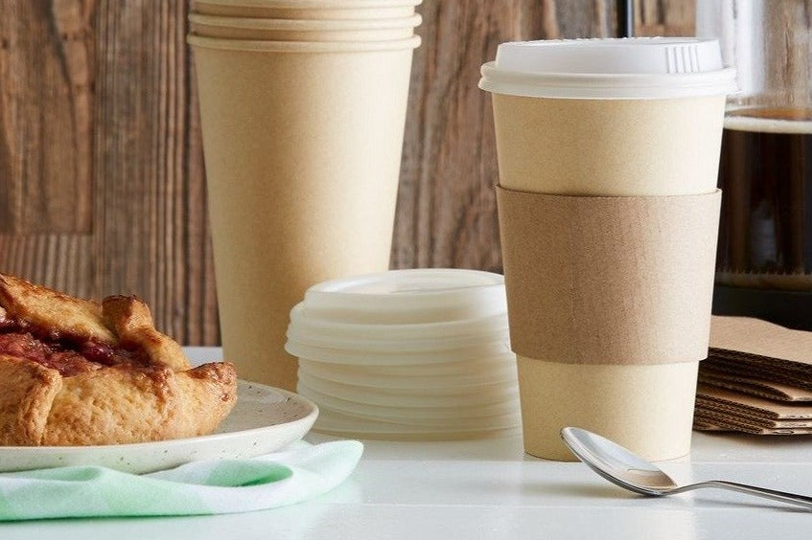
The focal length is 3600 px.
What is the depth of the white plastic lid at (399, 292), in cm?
128.5
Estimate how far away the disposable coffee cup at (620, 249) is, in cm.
122.8
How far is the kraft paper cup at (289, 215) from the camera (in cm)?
134.7
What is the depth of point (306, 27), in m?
1.337
